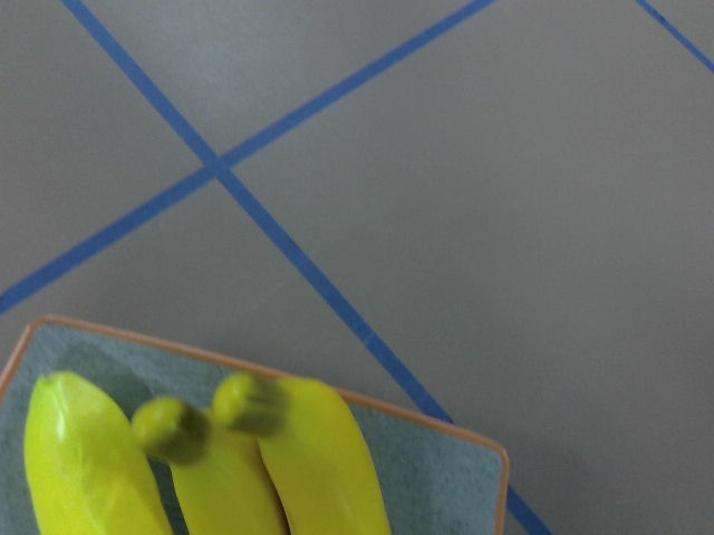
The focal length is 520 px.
Tell me the distance from the viewpoint to pixel (475, 270). Answer: Around 33.0 centimetres
Compute the norm of the vector from pixel (475, 270) to pixel (645, 256). Answer: Around 13.0 centimetres
Quick one: depth of pixel (645, 256)? Answer: Around 36.2 centimetres
What depth would a depth sensor at the camera report for pixel (444, 399)? Answer: Around 29.6 centimetres
What's the front-to-back distance from pixel (296, 361) to pixel (451, 139), relative to the camera? Answer: Around 7.5 centimetres
Where along the depth axis is pixel (29, 472), counting from the camera? Answer: Around 17.8 centimetres
What's the camera depth reading for pixel (584, 468)? Answer: Around 29.9 centimetres
